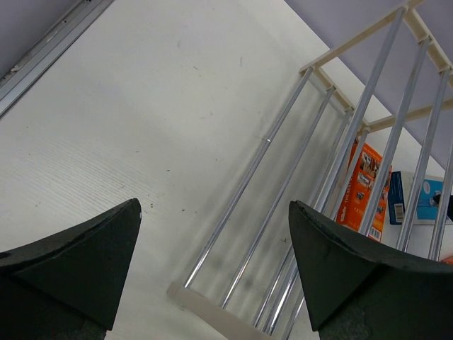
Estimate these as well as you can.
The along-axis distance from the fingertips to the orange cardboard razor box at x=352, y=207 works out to 192 millimeters.
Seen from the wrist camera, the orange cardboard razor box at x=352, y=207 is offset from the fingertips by 234 millimeters right.
